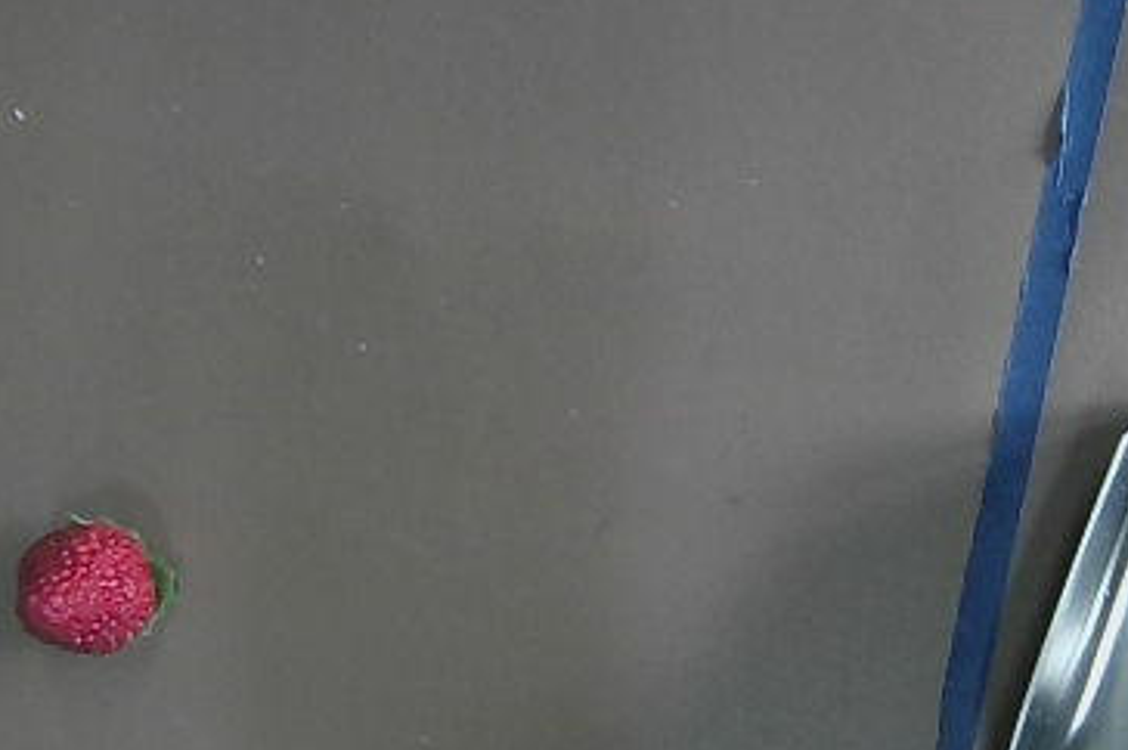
Q: Looking at this image, is the small red strawberry at (97, 593) too wide for a gripper whose fingers open to 0.6 inches?
A: yep
Q: Which side of the image should the small red strawberry at (97, 593) move toward to become horizontally centred?
A: right
